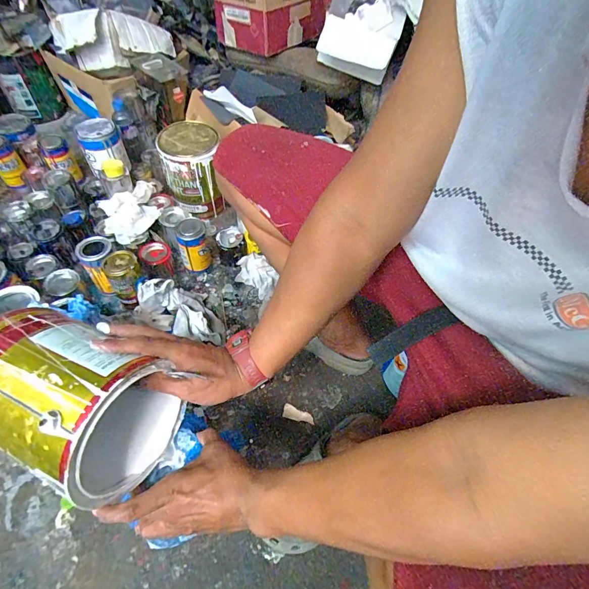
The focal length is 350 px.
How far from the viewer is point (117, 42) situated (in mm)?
1030

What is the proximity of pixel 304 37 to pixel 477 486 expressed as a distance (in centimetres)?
141.4

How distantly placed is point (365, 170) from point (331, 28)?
983 mm

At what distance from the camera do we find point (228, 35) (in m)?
1.156

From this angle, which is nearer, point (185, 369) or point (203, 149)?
point (185, 369)

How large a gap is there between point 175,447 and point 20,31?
1469 mm

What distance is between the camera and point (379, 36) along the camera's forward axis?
1.090 m

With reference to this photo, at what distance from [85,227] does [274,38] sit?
829mm

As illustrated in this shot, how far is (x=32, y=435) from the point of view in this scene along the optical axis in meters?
0.333

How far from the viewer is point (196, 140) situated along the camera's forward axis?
90.3 cm

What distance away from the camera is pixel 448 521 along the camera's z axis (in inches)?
8.63

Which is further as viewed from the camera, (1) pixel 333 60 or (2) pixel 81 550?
(1) pixel 333 60

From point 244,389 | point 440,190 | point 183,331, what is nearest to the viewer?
point 440,190

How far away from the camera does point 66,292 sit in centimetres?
79.9

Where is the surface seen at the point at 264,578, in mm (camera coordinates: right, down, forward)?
(-50, 471, 578)

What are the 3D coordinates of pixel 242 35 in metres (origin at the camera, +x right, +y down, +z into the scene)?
(-0.171, -0.847, 1.141)

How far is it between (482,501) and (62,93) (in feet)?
5.152

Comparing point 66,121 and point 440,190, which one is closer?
point 440,190

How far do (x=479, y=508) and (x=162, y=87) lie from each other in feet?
3.915

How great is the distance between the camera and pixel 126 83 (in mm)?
1079

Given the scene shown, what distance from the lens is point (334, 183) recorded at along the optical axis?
34.1 cm

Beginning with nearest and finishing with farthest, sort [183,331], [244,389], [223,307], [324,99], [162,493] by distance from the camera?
[162,493]
[244,389]
[183,331]
[223,307]
[324,99]

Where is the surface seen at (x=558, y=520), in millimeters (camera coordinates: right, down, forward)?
(140, 119, 184)
